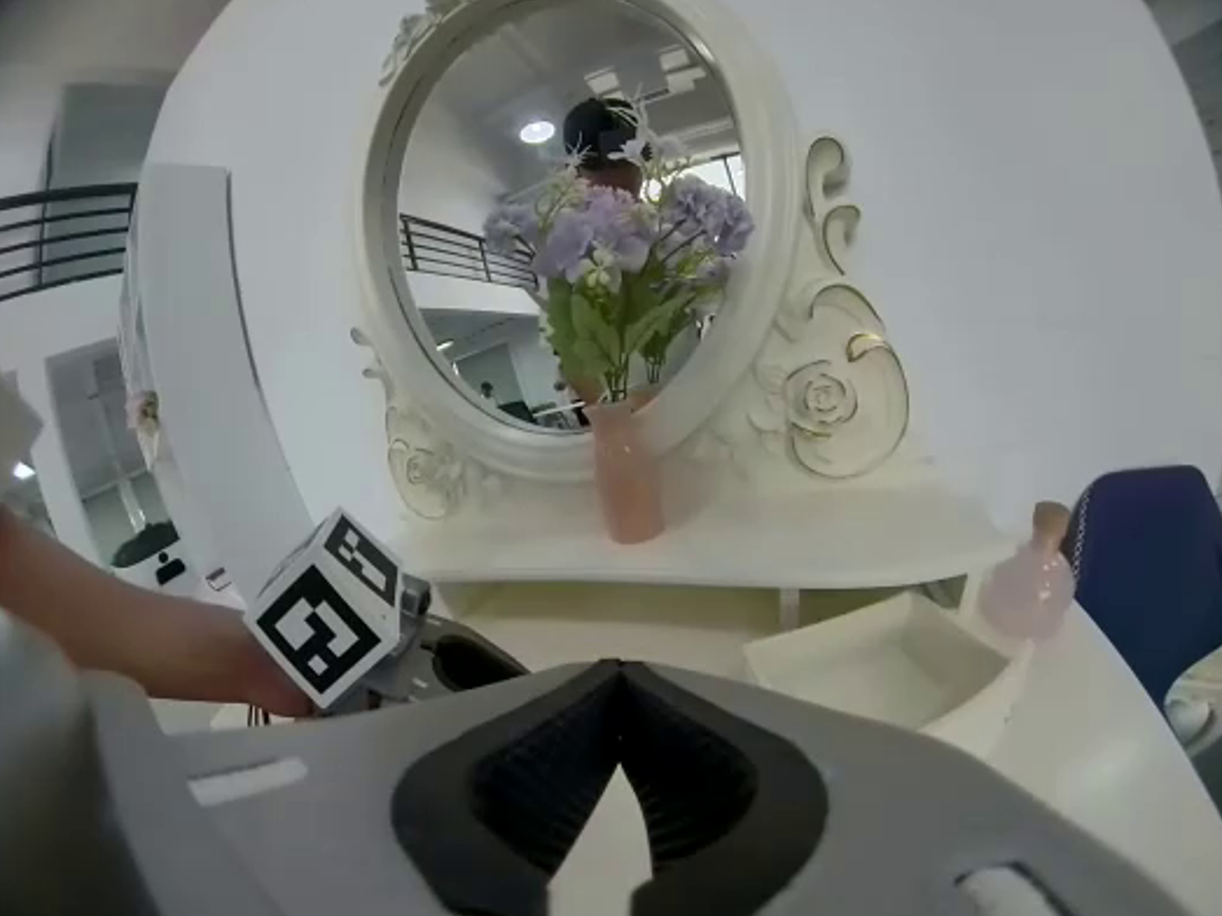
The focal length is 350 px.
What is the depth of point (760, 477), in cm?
33.2
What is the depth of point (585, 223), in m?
0.177
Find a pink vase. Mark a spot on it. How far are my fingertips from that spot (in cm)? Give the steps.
Where the fingertips would meet: pixel (597, 661), depth ≈ 10.7 cm
Pink vase: pixel (625, 463), depth ≈ 30.9 cm
Forward = object depth − fingertip depth = 30.9 − 10.7 = 20.2 cm
Right of the fingertips ≈ 1.2 cm
Down from the fingertips ≈ -8.1 cm
Straight-line distance = √(forward² + right² + down²) = √(20.2² + 1.2² + (-8.1)²) = 21.8 cm
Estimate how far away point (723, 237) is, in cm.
18.2
